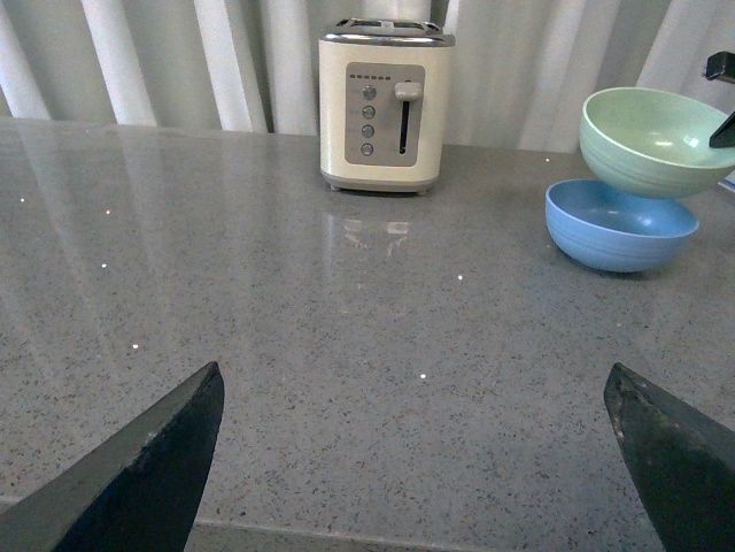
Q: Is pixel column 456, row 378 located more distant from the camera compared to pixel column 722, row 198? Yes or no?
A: No
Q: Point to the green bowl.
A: column 650, row 138
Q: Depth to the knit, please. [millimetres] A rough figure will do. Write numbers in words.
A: No knit in view
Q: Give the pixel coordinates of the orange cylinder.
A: No orange cylinder in this image
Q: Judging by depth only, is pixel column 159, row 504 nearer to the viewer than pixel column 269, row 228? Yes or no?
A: Yes
